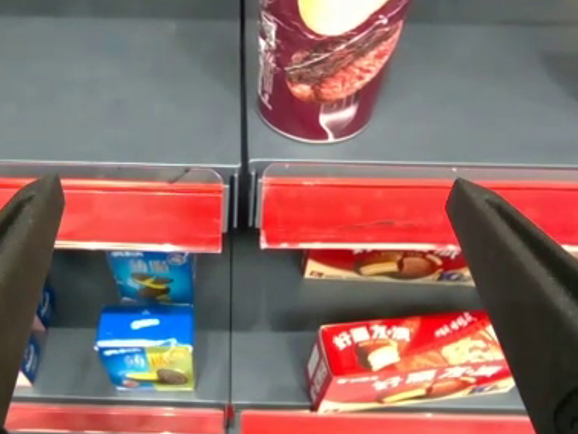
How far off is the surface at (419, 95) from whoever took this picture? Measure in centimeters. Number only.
30
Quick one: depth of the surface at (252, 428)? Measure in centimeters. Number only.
58
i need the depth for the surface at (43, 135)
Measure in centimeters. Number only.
26
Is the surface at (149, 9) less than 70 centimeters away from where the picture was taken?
Yes.
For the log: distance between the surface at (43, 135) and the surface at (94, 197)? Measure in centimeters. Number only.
5
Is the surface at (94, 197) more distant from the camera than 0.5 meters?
No.
